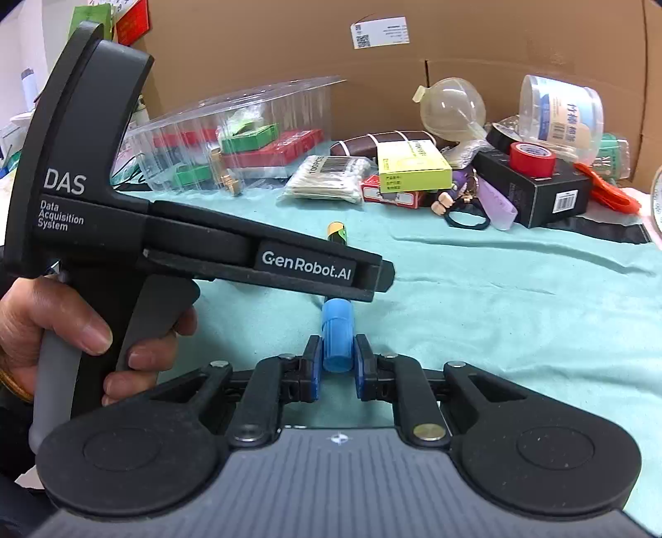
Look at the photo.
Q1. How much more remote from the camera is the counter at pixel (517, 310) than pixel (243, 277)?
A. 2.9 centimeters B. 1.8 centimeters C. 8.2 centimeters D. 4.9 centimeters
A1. C

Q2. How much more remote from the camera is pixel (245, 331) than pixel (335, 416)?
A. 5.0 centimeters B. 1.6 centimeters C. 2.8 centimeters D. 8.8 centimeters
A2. A

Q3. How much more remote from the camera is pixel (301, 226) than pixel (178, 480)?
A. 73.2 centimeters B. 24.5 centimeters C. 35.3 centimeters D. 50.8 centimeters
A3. B

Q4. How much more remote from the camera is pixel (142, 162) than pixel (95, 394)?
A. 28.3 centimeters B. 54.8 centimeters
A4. A

